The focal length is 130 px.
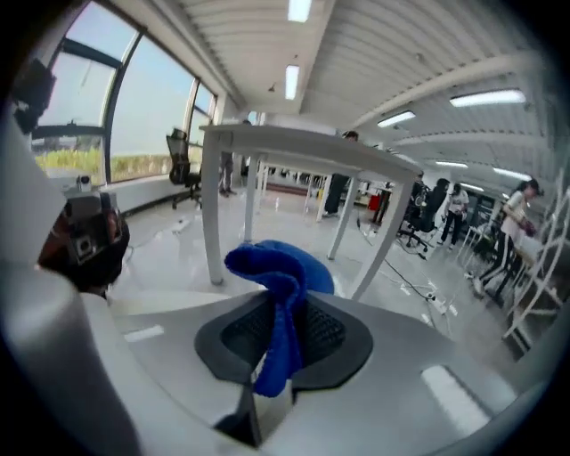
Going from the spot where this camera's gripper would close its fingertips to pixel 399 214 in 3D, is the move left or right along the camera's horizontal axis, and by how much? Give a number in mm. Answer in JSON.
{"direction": "right", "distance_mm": 410}

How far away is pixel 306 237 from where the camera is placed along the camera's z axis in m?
1.400

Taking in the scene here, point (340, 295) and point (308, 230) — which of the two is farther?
point (308, 230)

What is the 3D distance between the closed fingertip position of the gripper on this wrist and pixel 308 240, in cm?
126.1

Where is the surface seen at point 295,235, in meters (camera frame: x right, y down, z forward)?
(0.073, 0.108, 1.393)

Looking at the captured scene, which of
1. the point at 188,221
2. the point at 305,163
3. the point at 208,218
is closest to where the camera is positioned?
the point at 208,218

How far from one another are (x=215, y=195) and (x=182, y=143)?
1.897 meters

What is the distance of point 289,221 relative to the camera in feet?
5.772

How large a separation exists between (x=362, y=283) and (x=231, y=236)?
1.068 meters

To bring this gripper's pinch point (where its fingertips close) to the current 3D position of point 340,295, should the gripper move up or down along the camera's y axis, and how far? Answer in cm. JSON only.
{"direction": "down", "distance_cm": 36.6}

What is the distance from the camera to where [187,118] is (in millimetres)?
1893

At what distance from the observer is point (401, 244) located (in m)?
1.687

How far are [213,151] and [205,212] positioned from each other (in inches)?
9.12

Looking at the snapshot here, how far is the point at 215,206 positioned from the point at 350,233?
168.0cm

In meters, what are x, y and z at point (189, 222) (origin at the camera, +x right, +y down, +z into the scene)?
(-1.059, -0.032, 1.255)

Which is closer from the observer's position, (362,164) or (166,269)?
(362,164)

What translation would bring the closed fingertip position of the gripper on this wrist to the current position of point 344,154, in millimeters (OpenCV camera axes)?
(177, -268, 259)

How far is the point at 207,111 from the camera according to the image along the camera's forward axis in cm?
241.4

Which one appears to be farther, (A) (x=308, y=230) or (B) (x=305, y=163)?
(A) (x=308, y=230)

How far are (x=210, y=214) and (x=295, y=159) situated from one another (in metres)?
0.625

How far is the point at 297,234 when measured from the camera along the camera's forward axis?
1.428 meters

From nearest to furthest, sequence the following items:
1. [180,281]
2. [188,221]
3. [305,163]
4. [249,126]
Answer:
[249,126] → [180,281] → [305,163] → [188,221]

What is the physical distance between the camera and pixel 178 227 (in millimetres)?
1118

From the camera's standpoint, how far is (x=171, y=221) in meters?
1.226

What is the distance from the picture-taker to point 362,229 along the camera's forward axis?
201.1 centimetres

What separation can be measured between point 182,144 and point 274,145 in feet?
6.739

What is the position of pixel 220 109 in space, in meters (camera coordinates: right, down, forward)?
(-1.729, -2.941, 2.598)
